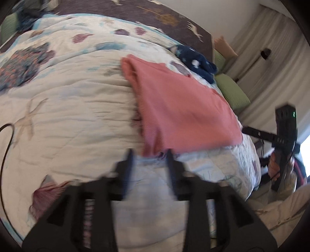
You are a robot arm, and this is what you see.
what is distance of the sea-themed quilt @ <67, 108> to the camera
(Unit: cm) Roughly 15.2 cm
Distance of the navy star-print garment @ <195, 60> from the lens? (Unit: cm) Roughly 47.2 cm
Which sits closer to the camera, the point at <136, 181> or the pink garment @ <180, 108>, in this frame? The point at <136, 181>
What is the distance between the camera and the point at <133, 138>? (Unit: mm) Roughly 151 mm
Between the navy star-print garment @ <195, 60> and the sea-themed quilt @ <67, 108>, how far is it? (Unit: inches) Roughly 21.2 in
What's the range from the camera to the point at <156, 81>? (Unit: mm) Roughly 221 mm
